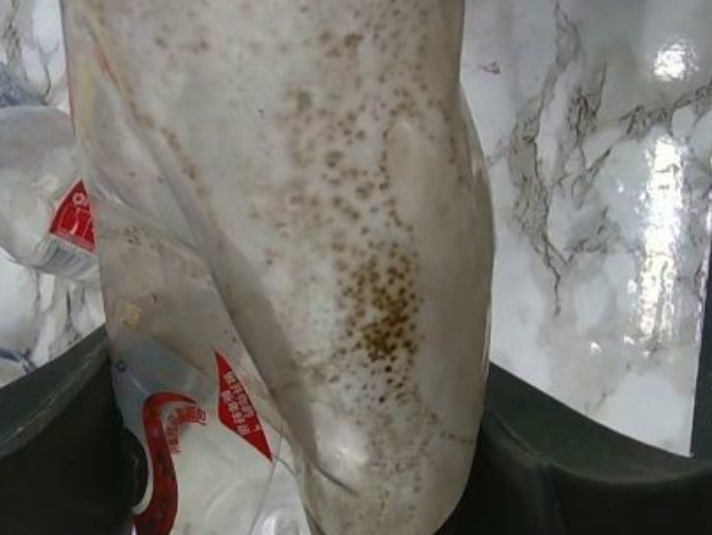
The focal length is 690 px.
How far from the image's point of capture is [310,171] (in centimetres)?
6.0

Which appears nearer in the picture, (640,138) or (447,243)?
(447,243)

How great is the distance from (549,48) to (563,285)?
0.121 meters

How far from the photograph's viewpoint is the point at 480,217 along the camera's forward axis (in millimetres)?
72

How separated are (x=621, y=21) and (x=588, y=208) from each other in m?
0.099

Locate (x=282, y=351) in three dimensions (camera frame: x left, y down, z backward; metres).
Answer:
(0.007, 0.008, -0.067)

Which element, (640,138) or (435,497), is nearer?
(435,497)

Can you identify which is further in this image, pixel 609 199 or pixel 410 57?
pixel 609 199

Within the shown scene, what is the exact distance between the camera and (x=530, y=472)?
0.067m

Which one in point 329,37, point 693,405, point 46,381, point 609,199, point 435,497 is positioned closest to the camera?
point 329,37

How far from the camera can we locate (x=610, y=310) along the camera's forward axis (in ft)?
1.038

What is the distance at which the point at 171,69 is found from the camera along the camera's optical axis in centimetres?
5.9

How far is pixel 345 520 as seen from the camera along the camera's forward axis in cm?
7.5

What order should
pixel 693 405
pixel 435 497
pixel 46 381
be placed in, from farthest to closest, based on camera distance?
pixel 693 405, pixel 46 381, pixel 435 497

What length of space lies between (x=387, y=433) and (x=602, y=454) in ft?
0.075

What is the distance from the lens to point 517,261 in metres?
0.327

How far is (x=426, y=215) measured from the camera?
6.4 cm

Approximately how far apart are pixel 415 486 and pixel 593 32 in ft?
1.066

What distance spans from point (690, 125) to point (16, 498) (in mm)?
333

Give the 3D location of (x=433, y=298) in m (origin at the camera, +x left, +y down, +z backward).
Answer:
(-0.007, 0.003, -0.068)

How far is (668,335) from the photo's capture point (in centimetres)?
31.1

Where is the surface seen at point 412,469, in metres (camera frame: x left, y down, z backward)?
(-0.006, 0.021, -0.074)
